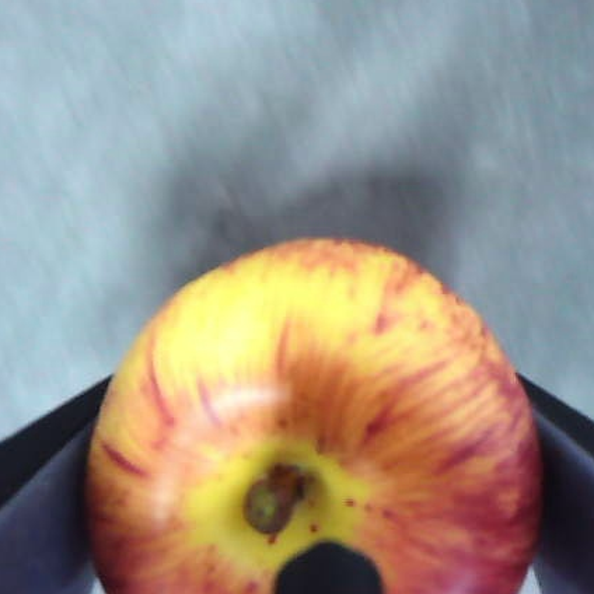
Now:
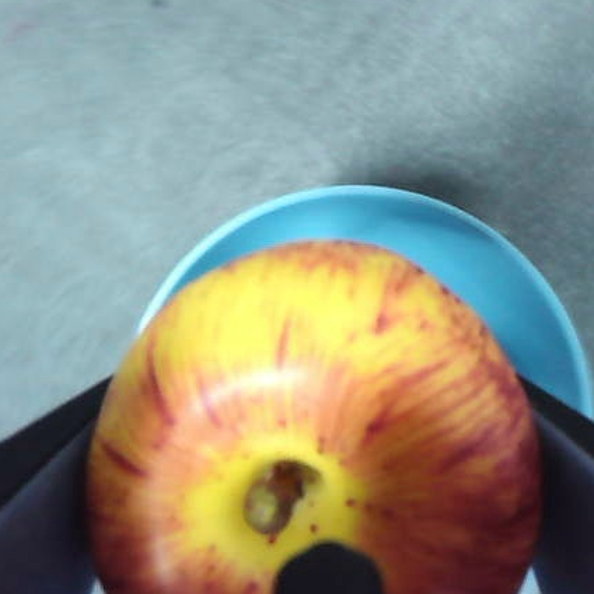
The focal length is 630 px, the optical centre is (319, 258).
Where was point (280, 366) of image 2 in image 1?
moved
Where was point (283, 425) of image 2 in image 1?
moved
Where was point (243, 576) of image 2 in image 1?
moved
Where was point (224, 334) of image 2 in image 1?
moved
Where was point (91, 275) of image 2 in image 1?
out of view
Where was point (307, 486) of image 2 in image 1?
moved
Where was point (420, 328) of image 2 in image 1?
moved
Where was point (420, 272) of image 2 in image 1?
moved
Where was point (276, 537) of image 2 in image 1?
moved
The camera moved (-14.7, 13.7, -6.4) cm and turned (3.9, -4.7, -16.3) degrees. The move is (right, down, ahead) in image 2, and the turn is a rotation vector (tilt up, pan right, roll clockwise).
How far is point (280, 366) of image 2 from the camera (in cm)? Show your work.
In image 1: it moved, so can't triangulate
Estimated depth: about 8.3 cm
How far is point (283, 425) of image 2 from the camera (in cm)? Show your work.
In image 1: it moved, so can't triangulate
Estimated depth: about 8.3 cm
